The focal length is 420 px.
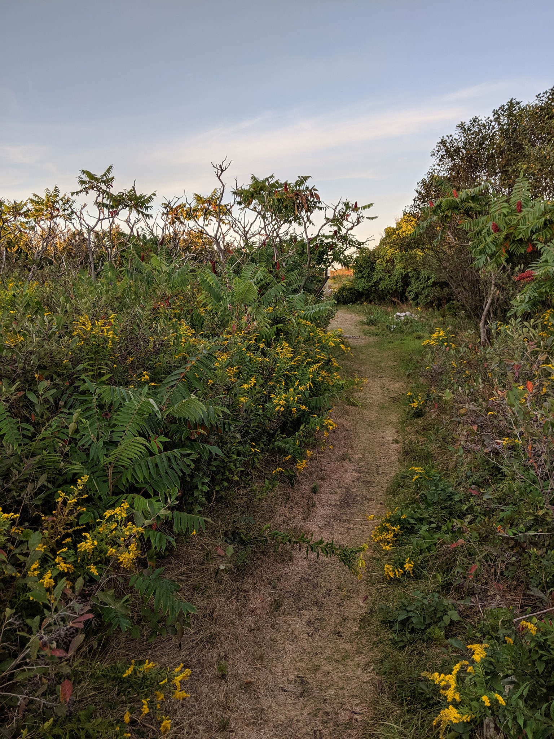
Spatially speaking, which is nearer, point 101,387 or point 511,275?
point 101,387

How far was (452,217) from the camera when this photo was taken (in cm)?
816

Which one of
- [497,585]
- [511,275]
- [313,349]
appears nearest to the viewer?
[497,585]

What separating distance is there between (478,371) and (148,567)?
17.9 feet

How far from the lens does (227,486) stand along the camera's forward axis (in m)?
4.33

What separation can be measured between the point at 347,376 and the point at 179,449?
6.64 m

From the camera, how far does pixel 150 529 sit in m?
2.97

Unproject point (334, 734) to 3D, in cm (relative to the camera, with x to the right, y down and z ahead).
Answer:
(36, 230, 263)

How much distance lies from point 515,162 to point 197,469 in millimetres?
11461

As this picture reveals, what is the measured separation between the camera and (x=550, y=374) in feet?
15.5

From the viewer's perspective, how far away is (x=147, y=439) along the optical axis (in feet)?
11.6

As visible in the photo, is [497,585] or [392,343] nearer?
[497,585]

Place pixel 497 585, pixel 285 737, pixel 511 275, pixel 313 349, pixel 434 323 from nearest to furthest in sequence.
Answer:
pixel 285 737 < pixel 497 585 < pixel 313 349 < pixel 511 275 < pixel 434 323

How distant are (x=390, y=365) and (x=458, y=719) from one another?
893 cm

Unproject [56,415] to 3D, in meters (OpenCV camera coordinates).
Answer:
(-1.61, 0.34, 3.05)

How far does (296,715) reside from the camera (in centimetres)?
279

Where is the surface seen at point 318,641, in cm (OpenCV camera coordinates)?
(34, 219, 337)

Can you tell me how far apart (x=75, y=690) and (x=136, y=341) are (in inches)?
109

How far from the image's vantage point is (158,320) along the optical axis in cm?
519

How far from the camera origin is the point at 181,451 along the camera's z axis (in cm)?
319

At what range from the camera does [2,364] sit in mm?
3133

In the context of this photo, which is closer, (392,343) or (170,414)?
(170,414)

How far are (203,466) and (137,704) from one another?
6.06 feet
